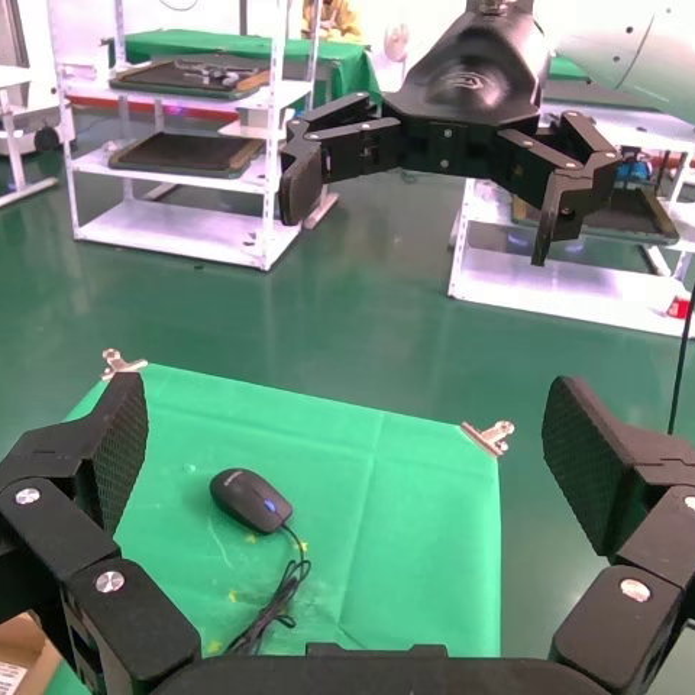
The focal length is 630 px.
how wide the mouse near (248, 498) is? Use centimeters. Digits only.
5.0

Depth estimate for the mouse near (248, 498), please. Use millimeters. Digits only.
669

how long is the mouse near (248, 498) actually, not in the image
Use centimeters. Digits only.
8.6

